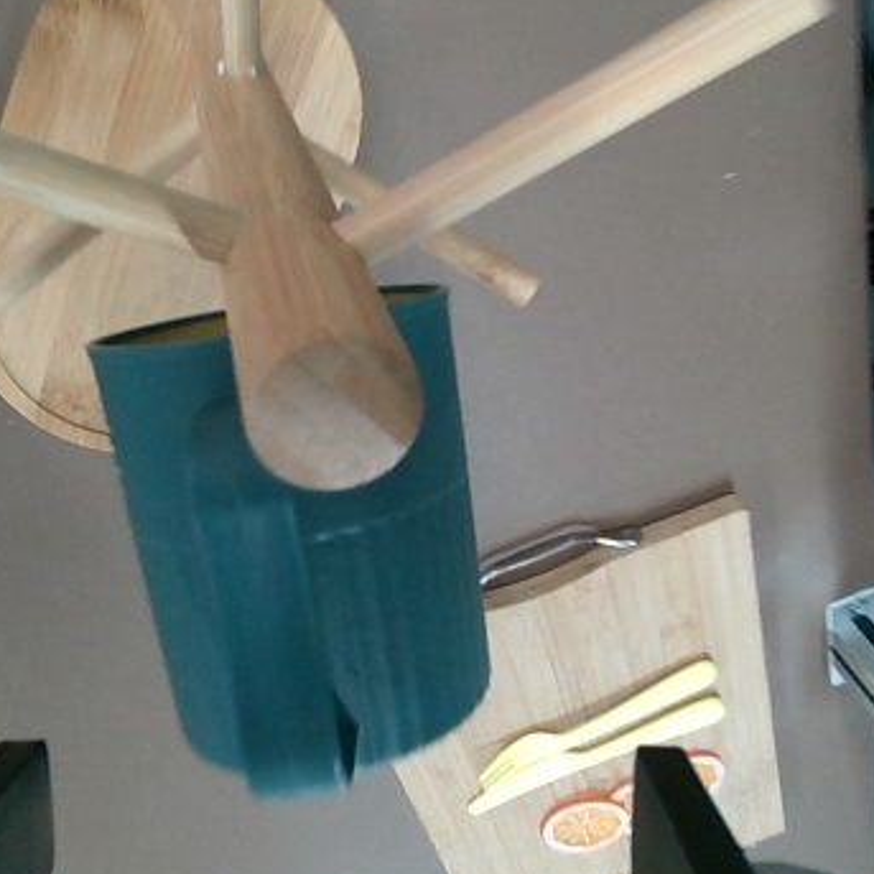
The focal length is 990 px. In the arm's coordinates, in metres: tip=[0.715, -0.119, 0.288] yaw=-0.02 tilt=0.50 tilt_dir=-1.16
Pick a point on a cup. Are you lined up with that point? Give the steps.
Cup: pixel (319, 615)
Spot straight below the gripper: (325, 732)
Offset right in the picture: about 0.002 m
Offset up in the picture: about 0.020 m
Picture right, in the arm's axes = (cos(yaw), sin(yaw)) = (cos(-0.02), sin(-0.02)) = (1.000, -0.020)
Picture up, in the arm's axes = (-sin(yaw), cos(yaw)) = (0.020, 1.000)
Move = offset right * picture right + offset up * picture up = 0.002 * (1.000, -0.020) + 0.020 * (0.020, 1.000) = (0.002, 0.020) m
New position = tip + move = (0.715, -0.119) + (0.002, 0.020) = (0.717, -0.099) m
Length of the move = sqrt(0.002^2 + 0.020^2) = 0.02010 m
Lined up (within 0.02 m)? 0.02010 >= 0.02, so no
